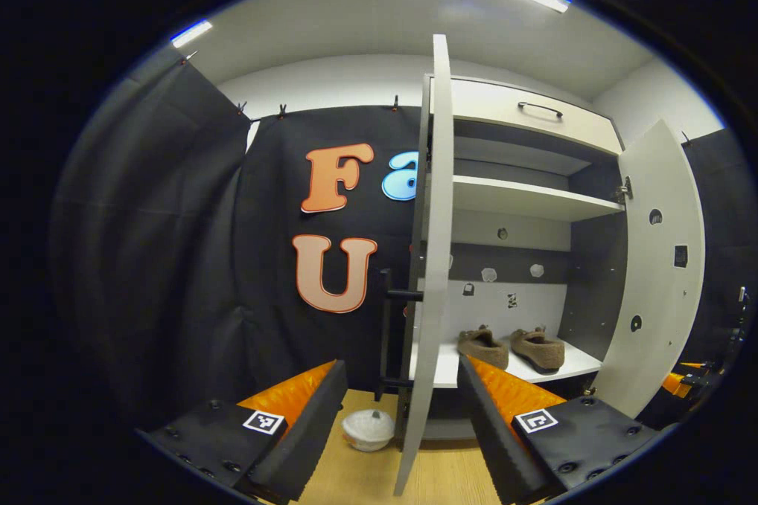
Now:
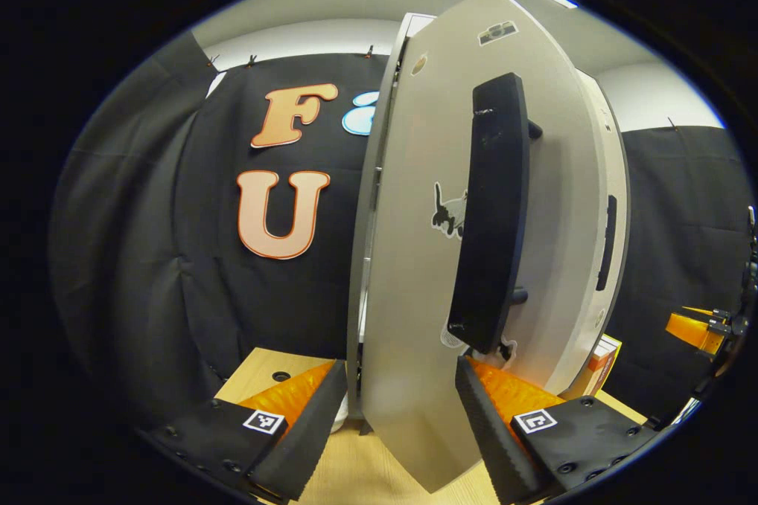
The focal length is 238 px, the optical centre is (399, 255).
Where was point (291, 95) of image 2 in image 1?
[330, 156]
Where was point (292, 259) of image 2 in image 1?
[347, 313]
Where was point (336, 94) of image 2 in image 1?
[373, 156]
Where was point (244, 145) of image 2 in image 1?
[294, 207]
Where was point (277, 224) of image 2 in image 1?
[332, 284]
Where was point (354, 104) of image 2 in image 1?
[391, 167]
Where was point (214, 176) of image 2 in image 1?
[267, 233]
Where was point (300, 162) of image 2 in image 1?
[348, 228]
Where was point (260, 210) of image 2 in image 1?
[317, 271]
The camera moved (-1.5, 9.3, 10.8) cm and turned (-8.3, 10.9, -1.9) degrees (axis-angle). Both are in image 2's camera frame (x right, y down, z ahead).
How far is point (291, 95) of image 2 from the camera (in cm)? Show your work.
Same point in image 1: (330, 156)
Lens distortion: too large to triangulate
Depth ≈ 59.4 cm
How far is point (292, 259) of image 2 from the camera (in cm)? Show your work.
Same point in image 1: (347, 313)
Lens distortion: too large to triangulate
Depth ≈ 68.9 cm
